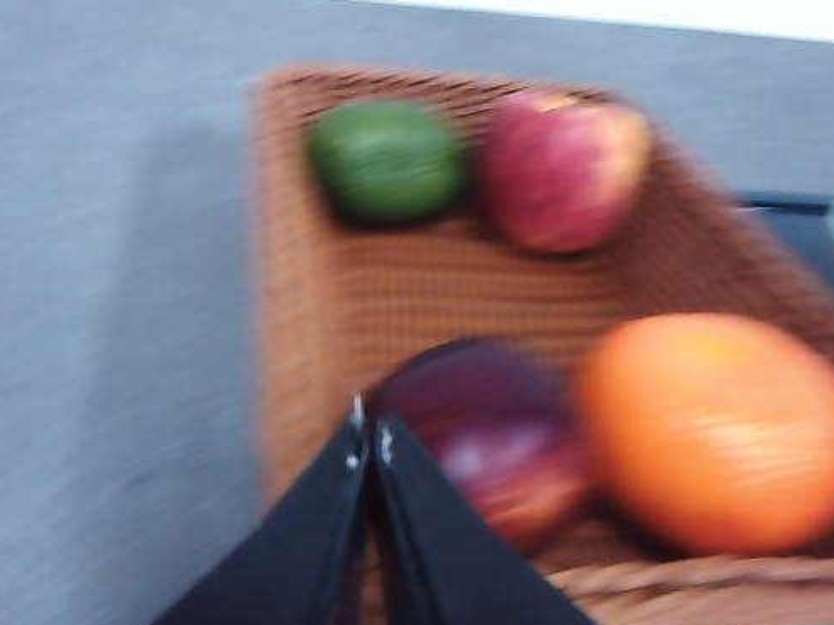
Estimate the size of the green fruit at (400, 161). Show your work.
True size ≈ 7.2 cm
Endpoints: (311, 161), (466, 161)
Size in the image = 466 − 311 = 155 px
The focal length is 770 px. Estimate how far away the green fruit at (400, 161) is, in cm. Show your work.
Distance from the camera = focal length × true size ÷ size in the image = 770 × 7.2 ÷ 155 = 35.8 cm
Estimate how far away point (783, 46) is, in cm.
75.2
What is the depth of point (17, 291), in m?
0.310
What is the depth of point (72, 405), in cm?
26.7
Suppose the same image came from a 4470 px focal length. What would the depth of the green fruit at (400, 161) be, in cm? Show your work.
Distance from the camera = focal length × true size ÷ size in the image = 4470 × 7.2 ÷ 155 = 207.6 cm
